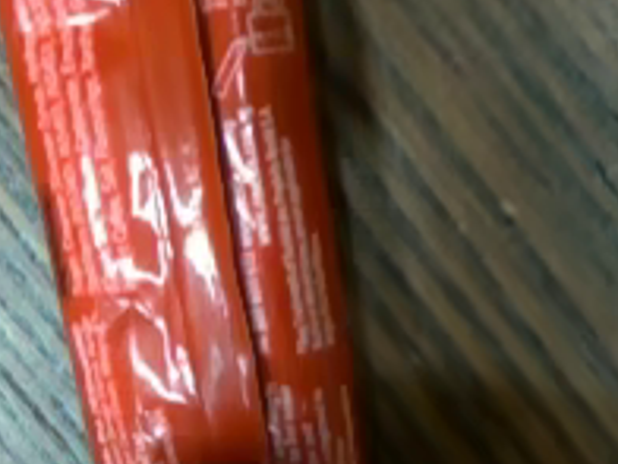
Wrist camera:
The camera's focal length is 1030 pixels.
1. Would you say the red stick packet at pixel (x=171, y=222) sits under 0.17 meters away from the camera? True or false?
True
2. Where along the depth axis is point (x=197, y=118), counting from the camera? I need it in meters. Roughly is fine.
0.09 meters from the camera.
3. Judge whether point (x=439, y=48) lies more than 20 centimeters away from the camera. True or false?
False
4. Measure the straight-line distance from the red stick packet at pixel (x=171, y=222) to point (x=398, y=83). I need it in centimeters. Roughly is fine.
Just about 3 centimeters.
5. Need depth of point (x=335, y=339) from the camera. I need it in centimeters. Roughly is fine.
I'd say 9 centimeters.
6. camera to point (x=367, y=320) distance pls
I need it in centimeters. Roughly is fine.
I'd say 11 centimeters.
